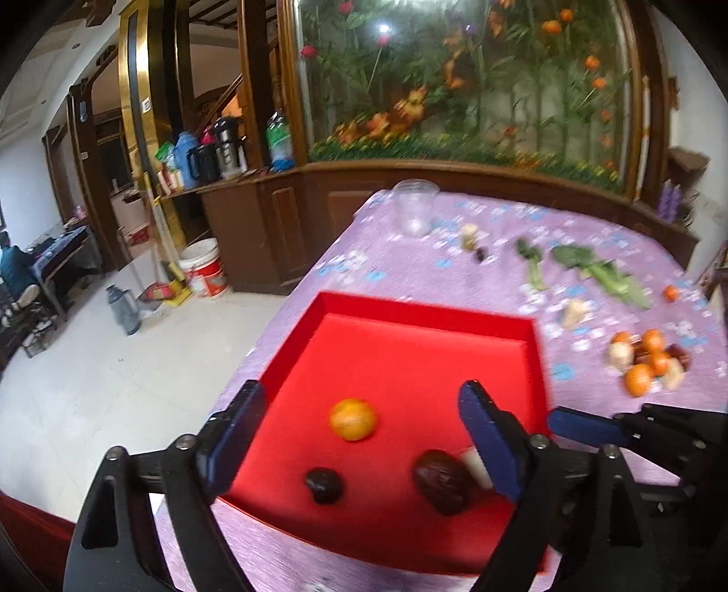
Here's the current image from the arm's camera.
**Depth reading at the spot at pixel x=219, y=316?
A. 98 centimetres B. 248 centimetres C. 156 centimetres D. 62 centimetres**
C. 156 centimetres

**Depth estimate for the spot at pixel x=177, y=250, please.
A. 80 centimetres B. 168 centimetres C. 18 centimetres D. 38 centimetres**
B. 168 centimetres

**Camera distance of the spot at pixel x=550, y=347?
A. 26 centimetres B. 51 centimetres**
A. 26 centimetres

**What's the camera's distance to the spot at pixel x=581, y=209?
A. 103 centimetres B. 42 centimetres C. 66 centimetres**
A. 103 centimetres

